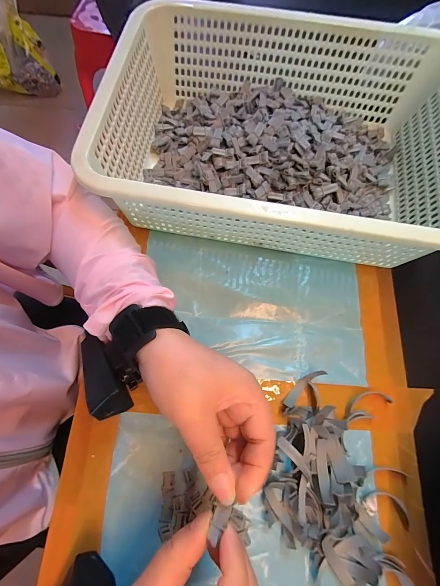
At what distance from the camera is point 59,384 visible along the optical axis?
27.1cm

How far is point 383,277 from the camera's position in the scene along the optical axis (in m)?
0.338

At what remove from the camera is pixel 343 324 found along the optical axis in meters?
0.310

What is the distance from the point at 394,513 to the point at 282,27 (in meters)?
0.505

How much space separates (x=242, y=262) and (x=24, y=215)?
0.222 meters

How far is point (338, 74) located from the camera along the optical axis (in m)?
0.371

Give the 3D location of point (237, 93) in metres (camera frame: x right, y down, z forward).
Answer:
(0.019, -0.258, 0.386)

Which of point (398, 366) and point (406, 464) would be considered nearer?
point (406, 464)

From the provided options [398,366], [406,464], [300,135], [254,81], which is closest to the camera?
[406,464]

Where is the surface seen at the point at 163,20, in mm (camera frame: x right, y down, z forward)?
(-67, -308, 334)

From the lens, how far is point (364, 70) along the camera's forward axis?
0.367 metres

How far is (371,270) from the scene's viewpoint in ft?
1.105

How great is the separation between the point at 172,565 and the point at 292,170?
0.354 meters

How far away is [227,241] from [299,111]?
0.596 ft

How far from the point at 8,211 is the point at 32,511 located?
304 millimetres

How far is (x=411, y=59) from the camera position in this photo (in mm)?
355

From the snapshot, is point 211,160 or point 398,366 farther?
point 211,160

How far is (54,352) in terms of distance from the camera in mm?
314

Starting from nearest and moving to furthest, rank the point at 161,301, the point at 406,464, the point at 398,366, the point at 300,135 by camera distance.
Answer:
the point at 161,301 → the point at 406,464 → the point at 398,366 → the point at 300,135

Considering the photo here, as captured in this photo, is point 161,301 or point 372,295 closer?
point 161,301

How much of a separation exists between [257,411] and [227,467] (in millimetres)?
40

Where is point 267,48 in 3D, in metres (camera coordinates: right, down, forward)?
(0.052, -0.285, 0.353)

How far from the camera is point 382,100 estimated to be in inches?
15.32
